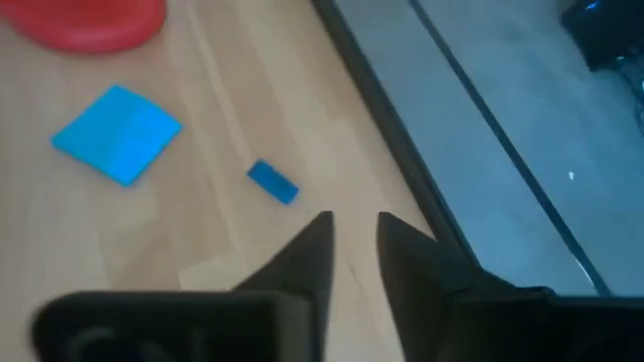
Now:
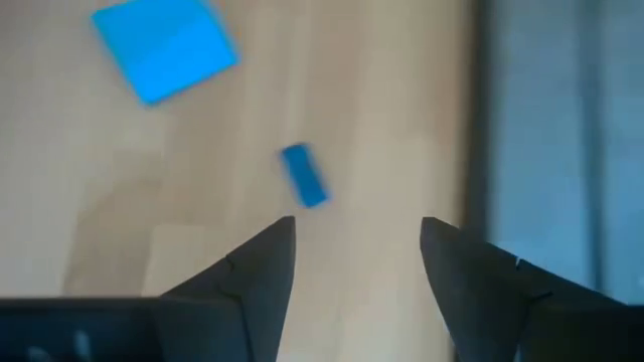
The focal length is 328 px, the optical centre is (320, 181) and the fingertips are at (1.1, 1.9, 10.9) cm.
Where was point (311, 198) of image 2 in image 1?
[285, 196]
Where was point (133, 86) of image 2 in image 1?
[110, 176]
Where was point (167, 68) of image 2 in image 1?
[131, 153]
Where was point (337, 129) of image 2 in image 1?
[280, 139]
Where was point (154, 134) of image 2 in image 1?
[143, 205]
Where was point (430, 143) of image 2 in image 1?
[347, 120]
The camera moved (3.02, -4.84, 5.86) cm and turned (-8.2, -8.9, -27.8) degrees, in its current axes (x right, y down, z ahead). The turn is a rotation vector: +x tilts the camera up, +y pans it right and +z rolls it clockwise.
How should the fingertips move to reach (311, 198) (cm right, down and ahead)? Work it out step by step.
Match in image 1: (285, 196)
Lens distortion: small
With the camera's turn undone = (285, 196) rotated by (8.2, 8.9, 27.8) degrees = (342, 145)
Disparity in y = 145 − 198 = -53 px
Pixels from centre = 145 − 181 = -36 px
Depth = (focal length × move down − pixels from centre × move ahead) ÷ disparity = (328 × (-4.84) − (-36) × 5.86) ÷ (-53) = (-1587.52 − (-210.96)) ÷ (-53) = -1376.56 ÷ (-53) = 26.0 cm
Right of the camera = (x − centre x) × depth ÷ focal length = (311 − 320) × 26.0 ÷ 328 = -0.7 cm
Down from the camera = (y − centre y) × depth ÷ focal length = (198 − 181) × 26.0 ÷ 328 = 1.3 cm
From the fingertips = (right, down, depth) − fingertips = (-0.7, 1.3, 26.0) − (1.1, 1.9, 10.9) = (-1.8, -0.6, 15.1) cm
Is that point where the fingertips would close? no
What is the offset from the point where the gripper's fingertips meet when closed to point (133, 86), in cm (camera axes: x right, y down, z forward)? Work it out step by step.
Match in image 1: (110, 176)
Lens distortion: small
With the camera's turn undone = (110, 176) rotated by (8.2, 8.9, 27.8) degrees = (204, 51)
Disparity in x = 204 − 133 = 71 px
Pixels from centre = 204 − 320 = -116 px
Depth = (focal length × move right − pixels from centre × move ahead) ÷ disparity = (328 × 3.02 − (-116) × 5.86) ÷ 71 = (990.56 − (-679.76)) ÷ 71 = 1670.32 ÷ 71 = 23.5 cm
Right of the camera ≈ -13.6 cm
Down from the camera ≈ -6.9 cm
From the fingertips = (right, down, depth) − fingertips = (-13.6, -6.9, 23.5) − (1.1, 1.9, 10.9) = (-14.7, -8.8, 12.6) cm
Is that point where the fingertips would close? no
